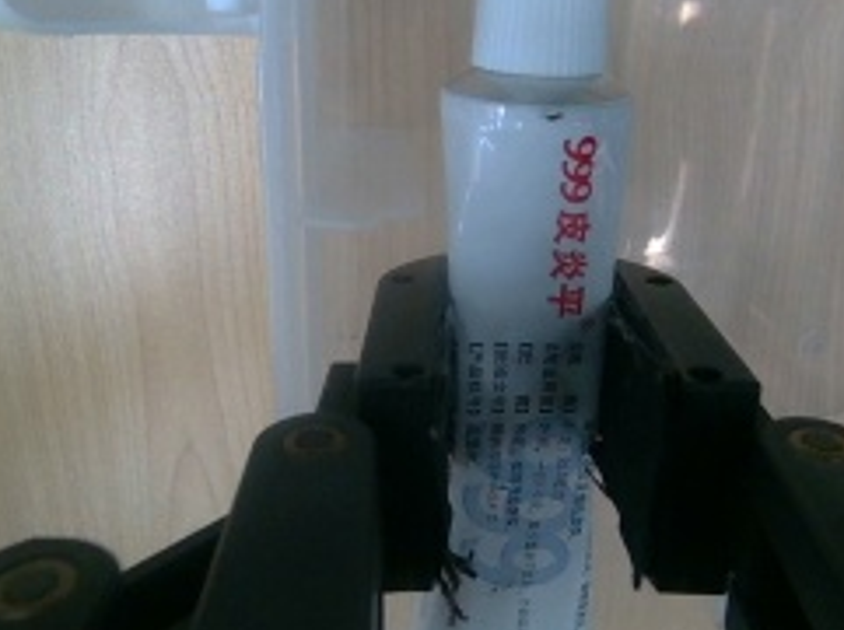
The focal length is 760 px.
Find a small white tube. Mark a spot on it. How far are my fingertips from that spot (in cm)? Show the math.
Where the fingertips would meet: pixel (507, 334), depth ≈ 11.2 cm
Small white tube: pixel (534, 106), depth ≈ 8.1 cm
Forward = object depth − fingertip depth = 8.1 − 11.2 = -3.1 cm
Right of the fingertips ≈ 0.0 cm
Down from the fingertips ≈ -2.6 cm
Total distance = √(forward² + right² + down²) = √((-3.1)² + 0.0² + (-2.6)²) = 4.0 cm
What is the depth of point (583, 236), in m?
0.086
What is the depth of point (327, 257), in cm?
22.0
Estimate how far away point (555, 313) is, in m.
0.089
